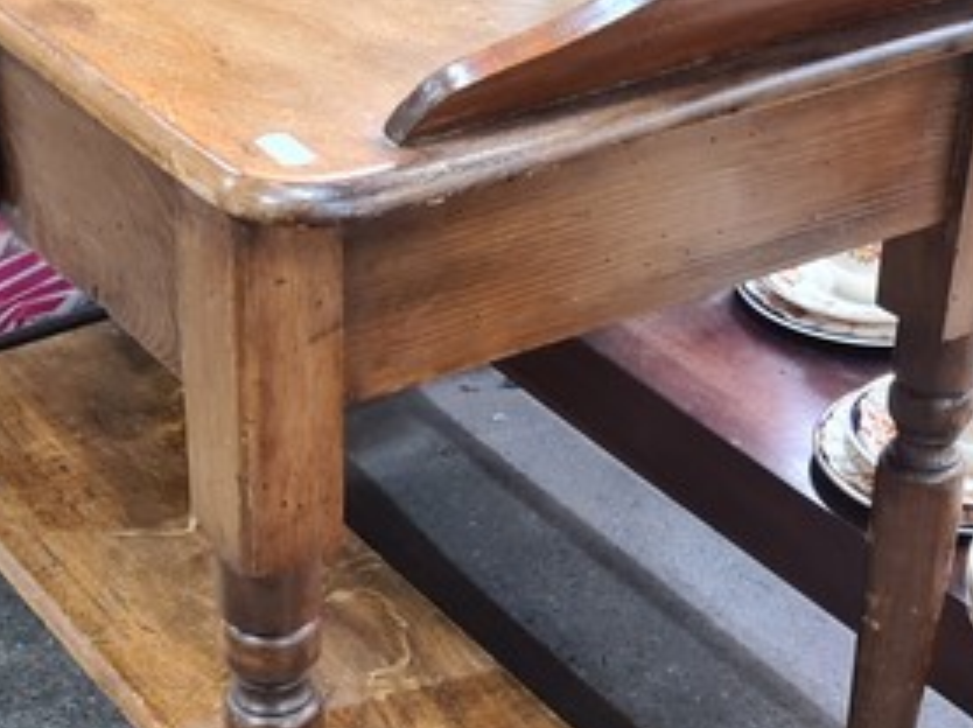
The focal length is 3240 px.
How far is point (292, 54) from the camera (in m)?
1.633
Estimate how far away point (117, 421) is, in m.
2.559
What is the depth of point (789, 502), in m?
2.237
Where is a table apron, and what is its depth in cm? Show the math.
Location: (649, 222)
Edges: (348, 327), (964, 117)
Apparent size = √((964 - 348)² + (327 - 117)²) = 651 px
Actual size ≈ 33.6 cm
Distance = focal length · actual size / apparent size = 3240 · 33.6 / 651 = 167.2 cm
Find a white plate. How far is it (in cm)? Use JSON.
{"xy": [880, 432], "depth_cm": 227.6}
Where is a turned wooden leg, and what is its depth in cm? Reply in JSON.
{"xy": [911, 582], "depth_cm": 195.4}
